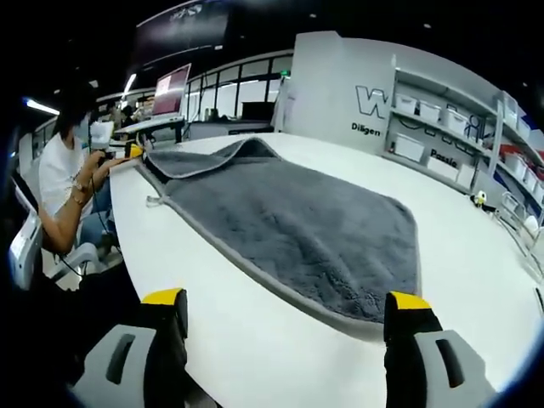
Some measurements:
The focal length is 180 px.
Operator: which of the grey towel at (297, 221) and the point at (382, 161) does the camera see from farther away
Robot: point at (382, 161)
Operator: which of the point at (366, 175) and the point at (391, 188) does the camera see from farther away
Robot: point at (366, 175)
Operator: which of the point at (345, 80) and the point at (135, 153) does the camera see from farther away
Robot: point at (345, 80)
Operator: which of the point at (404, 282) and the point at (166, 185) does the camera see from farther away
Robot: point at (166, 185)
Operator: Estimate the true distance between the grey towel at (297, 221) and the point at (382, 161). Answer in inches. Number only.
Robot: 32.7
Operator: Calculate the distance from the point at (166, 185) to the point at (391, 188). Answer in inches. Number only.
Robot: 21.4
